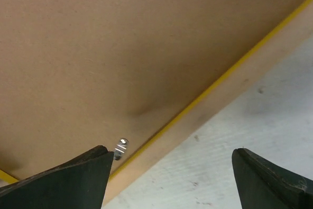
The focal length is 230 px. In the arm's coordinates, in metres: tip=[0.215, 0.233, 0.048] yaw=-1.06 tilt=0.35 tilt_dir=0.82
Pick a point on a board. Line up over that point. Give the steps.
Board: at (85, 60)
Spot straight below the gripper: (174, 134)
Offset right in the image ≈ -0.061 m
Offset up in the image ≈ 0.049 m
Image right, in the arm's axes = (cos(yaw), sin(yaw)) = (cos(-1.06), sin(-1.06)) = (0.489, -0.872)
Image up, in the arm's axes = (-sin(yaw), cos(yaw)) = (0.872, 0.489)
Move = offset right × image right + offset up × image up = -0.061 × (0.489, -0.872) + 0.049 × (0.872, 0.489) = (0.013, 0.077) m
Target = tip + move = (0.215, 0.233) + (0.013, 0.077) = (0.228, 0.310) m
Distance to move = √(0.013² + 0.077²) = 0.078 m
Already lined up (within 0.02 m)? 0.078 ≥ 0.02, so no
